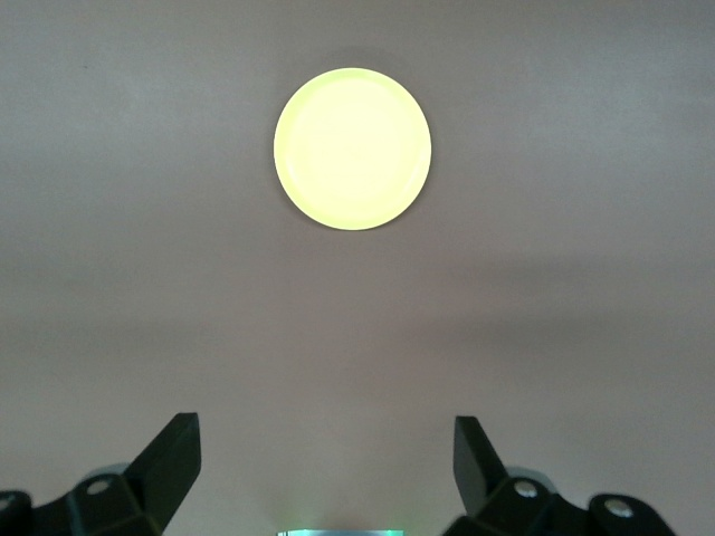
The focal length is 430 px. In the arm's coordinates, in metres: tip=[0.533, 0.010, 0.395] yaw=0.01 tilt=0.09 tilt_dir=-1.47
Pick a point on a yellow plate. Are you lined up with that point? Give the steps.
Yellow plate: pixel (351, 142)
Going straight down, the gripper lands at: (345, 252)
Error right in the image ≈ 0.009 m
Error up in the image ≈ 0.133 m
Image right, in the arm's axes = (cos(yaw), sin(yaw)) = (cos(0.01), sin(0.01)) = (1.000, 0.010)
Image up, in the arm's axes = (-sin(yaw), cos(yaw)) = (-0.010, 1.000)
Move = error right × image right + error up × image up = 0.009 × (1.000, 0.010) + 0.133 × (-0.010, 1.000) = (0.008, 0.133) m
New position = tip + move = (0.533, 0.010) + (0.008, 0.133) = (0.541, 0.143) m
Length of the move = √(0.008² + 0.133²) = 0.133 m
Lined up (within 0.02 m)? 0.133 ≥ 0.02, so no
